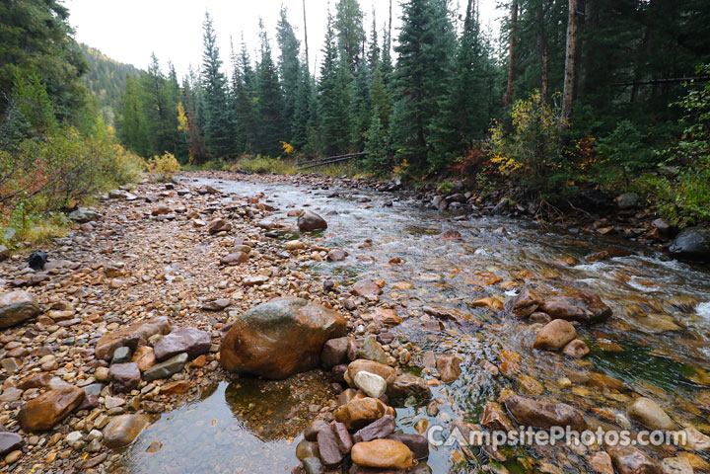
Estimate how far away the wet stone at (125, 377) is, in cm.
266.2
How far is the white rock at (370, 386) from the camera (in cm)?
260.0
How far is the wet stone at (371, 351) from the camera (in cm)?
305.3
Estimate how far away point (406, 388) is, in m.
2.670
